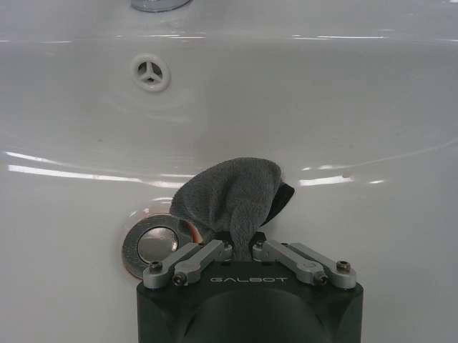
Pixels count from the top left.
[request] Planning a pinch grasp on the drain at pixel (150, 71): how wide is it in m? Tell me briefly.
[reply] Close to 0.028 m.
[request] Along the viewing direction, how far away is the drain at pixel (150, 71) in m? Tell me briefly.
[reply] Close to 0.211 m.
